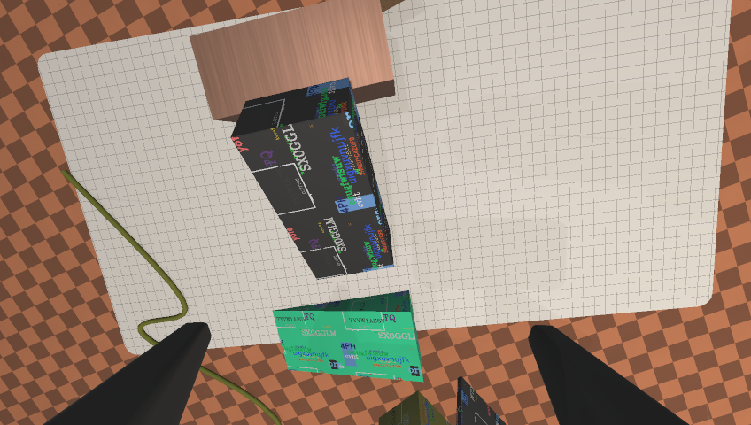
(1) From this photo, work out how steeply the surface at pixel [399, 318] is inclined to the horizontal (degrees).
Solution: 17°
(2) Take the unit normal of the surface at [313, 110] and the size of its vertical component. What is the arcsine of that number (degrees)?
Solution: 35°
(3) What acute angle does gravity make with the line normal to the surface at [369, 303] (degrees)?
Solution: 90°
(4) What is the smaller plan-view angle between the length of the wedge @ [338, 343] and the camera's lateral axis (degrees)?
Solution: 11°
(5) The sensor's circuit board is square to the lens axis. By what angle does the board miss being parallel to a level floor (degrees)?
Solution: 13°
